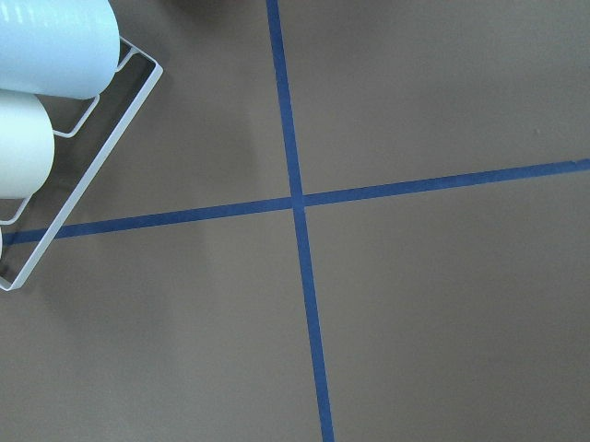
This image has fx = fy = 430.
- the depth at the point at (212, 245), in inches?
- 14.3 inches.
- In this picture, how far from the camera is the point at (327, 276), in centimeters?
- 36.3 centimeters.
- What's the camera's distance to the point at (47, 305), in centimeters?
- 36.5 centimeters.
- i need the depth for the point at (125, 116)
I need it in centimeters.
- 35.9 centimeters.
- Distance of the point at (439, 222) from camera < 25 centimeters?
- No.
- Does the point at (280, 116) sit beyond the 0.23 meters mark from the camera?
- Yes.
